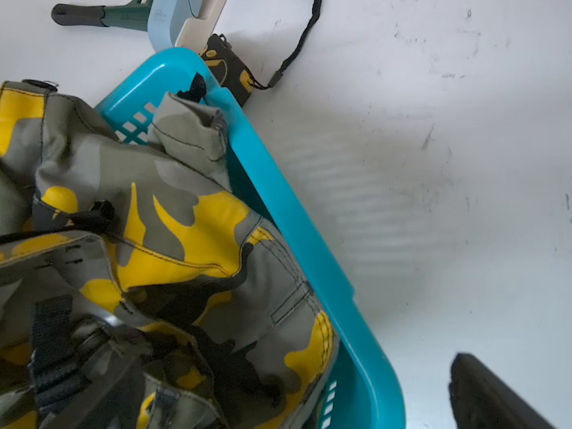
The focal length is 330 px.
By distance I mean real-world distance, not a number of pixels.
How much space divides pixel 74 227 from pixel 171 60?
0.116m

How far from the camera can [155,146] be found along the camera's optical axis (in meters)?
0.210

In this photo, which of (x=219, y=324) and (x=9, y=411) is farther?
(x=219, y=324)

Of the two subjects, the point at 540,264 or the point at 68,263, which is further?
the point at 540,264

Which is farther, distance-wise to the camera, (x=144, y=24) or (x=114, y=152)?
(x=144, y=24)

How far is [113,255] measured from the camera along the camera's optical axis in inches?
7.66

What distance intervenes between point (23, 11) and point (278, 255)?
0.563m

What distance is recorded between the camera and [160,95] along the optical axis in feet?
0.757

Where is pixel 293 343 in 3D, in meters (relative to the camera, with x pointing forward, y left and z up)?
(0.236, -0.006, -0.084)

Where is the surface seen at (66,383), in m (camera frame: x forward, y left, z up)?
(0.140, 0.089, -0.064)

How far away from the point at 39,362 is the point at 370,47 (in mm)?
297

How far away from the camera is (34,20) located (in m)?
0.466

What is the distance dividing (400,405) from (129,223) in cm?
17.3

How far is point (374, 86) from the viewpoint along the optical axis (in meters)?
0.273

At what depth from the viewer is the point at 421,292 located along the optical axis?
9.21 inches

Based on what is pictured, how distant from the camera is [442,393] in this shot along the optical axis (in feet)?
0.722

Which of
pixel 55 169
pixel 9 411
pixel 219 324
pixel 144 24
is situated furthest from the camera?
pixel 144 24

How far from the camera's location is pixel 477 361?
0.091m

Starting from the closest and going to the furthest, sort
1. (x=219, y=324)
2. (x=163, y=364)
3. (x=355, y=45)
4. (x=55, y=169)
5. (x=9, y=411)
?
(x=9, y=411), (x=55, y=169), (x=163, y=364), (x=219, y=324), (x=355, y=45)

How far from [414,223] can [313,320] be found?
100 millimetres

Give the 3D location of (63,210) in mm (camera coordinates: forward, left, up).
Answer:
(199, 133, 3)

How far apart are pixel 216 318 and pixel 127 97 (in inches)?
6.51

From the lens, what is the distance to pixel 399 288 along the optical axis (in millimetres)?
239
